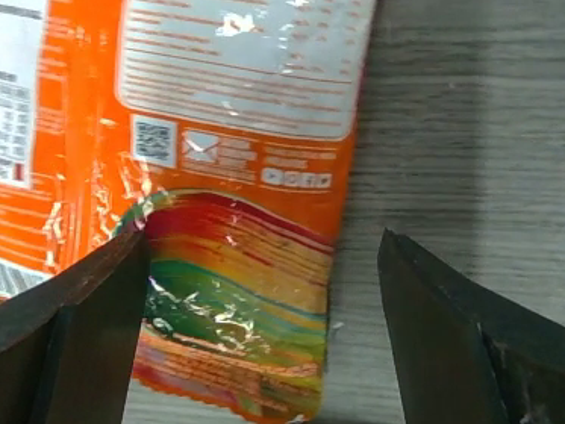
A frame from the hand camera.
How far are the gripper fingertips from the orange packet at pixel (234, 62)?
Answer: about 1.8in
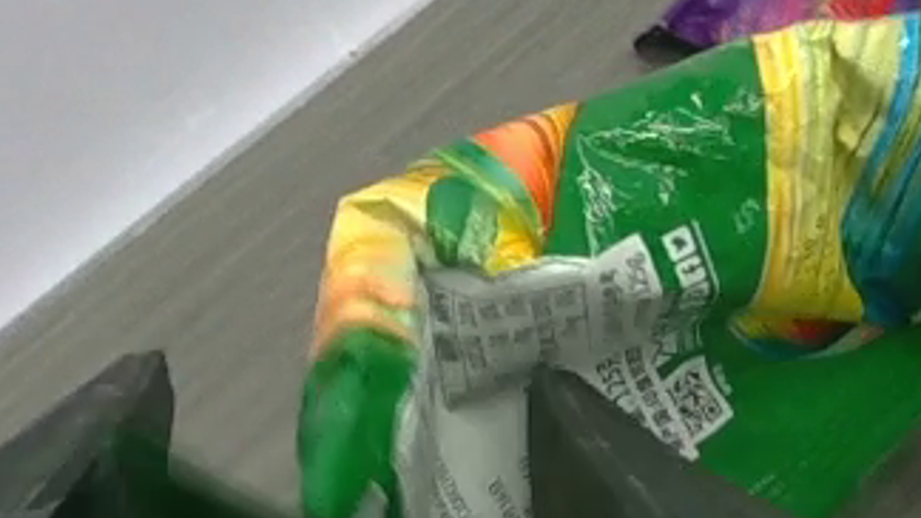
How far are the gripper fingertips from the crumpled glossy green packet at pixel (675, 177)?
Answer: about 2.0in
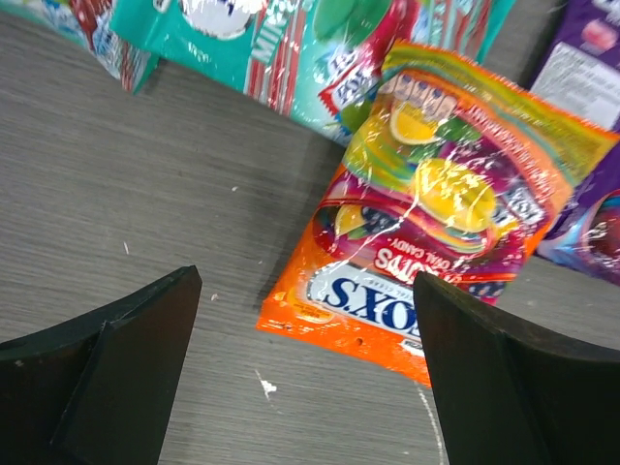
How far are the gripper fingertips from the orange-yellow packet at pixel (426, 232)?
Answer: about 3.5in
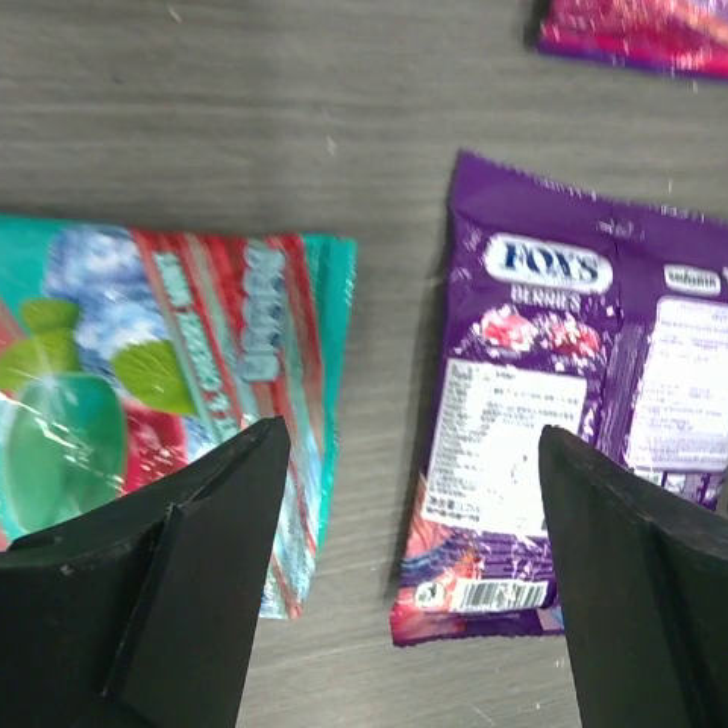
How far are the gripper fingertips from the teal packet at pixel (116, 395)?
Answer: about 3.3in
